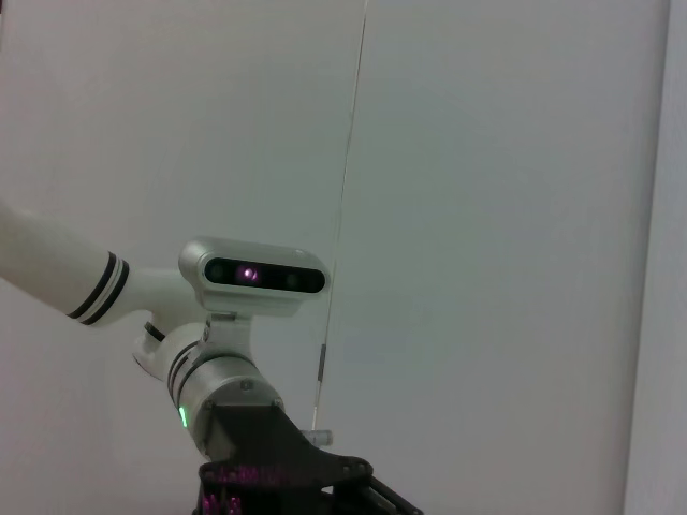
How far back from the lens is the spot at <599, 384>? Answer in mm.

About 797 millimetres

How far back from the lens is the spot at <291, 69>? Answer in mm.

About 727 millimetres

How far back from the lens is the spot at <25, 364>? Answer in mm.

About 709 millimetres

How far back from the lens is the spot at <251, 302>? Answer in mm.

About 435 millimetres

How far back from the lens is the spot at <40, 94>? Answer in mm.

About 696 millimetres

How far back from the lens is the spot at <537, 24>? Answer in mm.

About 771 millimetres

